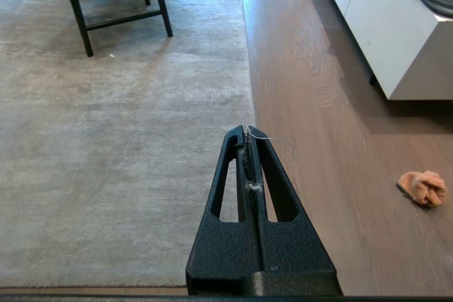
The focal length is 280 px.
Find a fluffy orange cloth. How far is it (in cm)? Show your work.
Location: (421, 185)
Endpoints: (418, 203), (425, 171)
Apparent size = √((425 - 418)² + (203 - 171)²) = 33 px
True size ≈ 10.3 cm
Depth = focal length · true size / apparent size = 280 · 10.3 / 33 = 87.4 cm
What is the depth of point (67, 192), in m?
0.895
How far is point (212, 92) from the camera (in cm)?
117.7
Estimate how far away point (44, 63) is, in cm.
128.8
